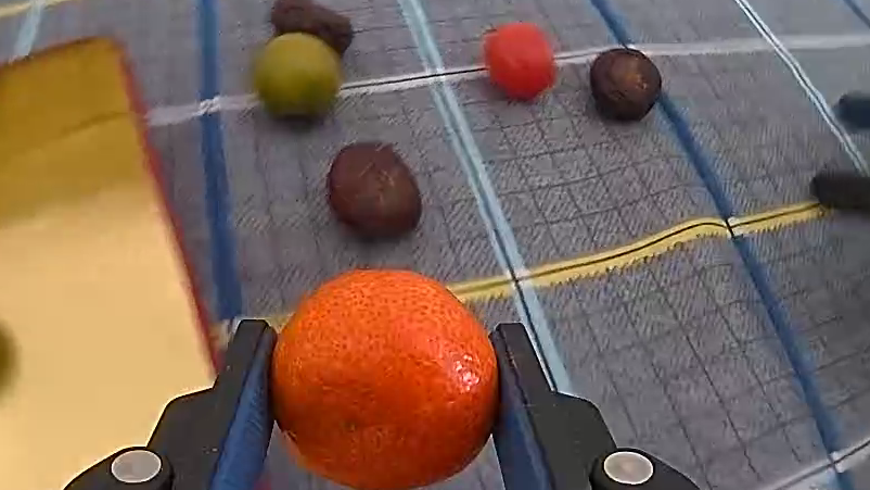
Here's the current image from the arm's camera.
Q1. Is it left or right that the green fruit @ (294,70) needs to move in order to be horizontally centred in the image?
A1. right

Q2. Would you say the green fruit @ (294,70) is narrower than 2 cm? True or false?
A2. False.

Q3. To get to the green fruit @ (294,70), must the red fruit @ (516,50) move right or left in the picture?
A3. left

Q4. To reach the orange fruit @ (384,373), which way would the red fruit @ (516,50) need to slide across the image, right or left?
A4. left

Q5. How must the dark brown fruit @ (372,187) translate in the camera frame (left/right, up/down, forward/back) to arrive where the orange fruit @ (384,373) is? [centimeters] No need to be exact.
A5. 0 right, 2 down, 14 back

Q6. Which way does the dark brown fruit @ (372,187) have to go in the picture to reach the red fruit @ (516,50)? Up or down?
A6. up

Q7. Based on the photo, is the red fruit @ (516,50) narrow enough to grip with fingers that open to 1.5 cm? True or false?
A7. False.

Q8. Relative to the photo, should the dark brown fruit @ (372,187) be pushed down or up so it arrives at the green fruit @ (294,70)?
A8. up

